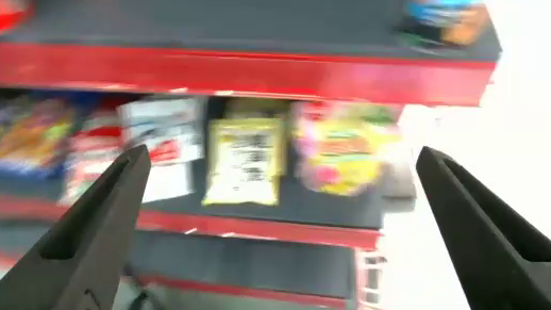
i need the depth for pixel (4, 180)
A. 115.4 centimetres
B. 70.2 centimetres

B

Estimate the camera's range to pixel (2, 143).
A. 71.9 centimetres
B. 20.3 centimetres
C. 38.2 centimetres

A

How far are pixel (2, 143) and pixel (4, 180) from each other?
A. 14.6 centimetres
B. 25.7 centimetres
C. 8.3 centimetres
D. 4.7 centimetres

C

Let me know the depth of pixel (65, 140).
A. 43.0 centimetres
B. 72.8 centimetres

B

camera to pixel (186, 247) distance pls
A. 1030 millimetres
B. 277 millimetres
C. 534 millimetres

A

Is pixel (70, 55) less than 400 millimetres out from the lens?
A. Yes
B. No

A

